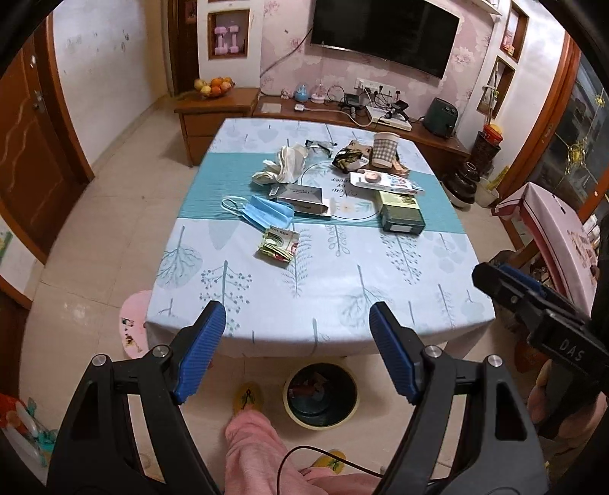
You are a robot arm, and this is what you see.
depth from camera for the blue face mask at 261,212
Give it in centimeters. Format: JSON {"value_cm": 42.2}
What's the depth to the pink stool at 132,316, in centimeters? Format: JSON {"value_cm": 58.9}
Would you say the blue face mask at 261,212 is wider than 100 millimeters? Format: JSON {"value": false}
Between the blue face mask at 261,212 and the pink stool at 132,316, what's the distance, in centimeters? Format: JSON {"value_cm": 58.2}
